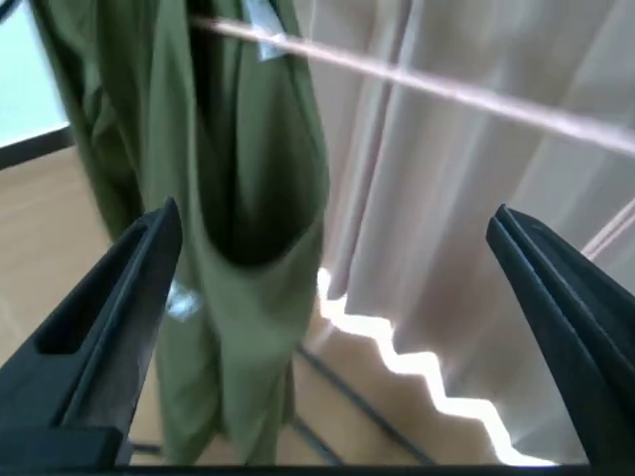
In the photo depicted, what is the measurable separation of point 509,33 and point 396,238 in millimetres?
517

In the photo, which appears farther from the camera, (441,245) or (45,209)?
(45,209)

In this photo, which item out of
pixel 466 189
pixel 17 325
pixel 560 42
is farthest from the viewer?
pixel 17 325

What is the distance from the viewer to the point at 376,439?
1077 mm

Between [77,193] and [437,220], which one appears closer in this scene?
[437,220]

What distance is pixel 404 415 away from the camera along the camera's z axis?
3.674ft

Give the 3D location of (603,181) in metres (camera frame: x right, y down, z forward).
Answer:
(0.455, -0.090, 0.697)

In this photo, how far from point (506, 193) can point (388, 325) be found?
24.04 inches

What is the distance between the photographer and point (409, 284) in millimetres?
1157

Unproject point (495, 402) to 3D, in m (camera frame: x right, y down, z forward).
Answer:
(0.477, 0.444, 1.170)

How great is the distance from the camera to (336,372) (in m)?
1.189

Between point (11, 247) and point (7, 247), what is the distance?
0.013 m

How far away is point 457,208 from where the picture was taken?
0.903 metres

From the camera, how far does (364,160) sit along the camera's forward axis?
0.992 metres

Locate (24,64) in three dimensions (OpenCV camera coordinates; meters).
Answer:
(-1.101, -0.653, 1.574)

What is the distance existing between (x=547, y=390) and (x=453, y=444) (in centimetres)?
26.2

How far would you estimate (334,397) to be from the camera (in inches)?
44.88

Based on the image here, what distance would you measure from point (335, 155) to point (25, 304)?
1.022 meters

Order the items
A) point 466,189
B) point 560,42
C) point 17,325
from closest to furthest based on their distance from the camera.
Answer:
point 560,42 < point 466,189 < point 17,325

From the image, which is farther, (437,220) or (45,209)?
(45,209)

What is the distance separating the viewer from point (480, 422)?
3.681 feet

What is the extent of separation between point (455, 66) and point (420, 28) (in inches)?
3.45

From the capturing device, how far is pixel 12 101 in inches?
63.57
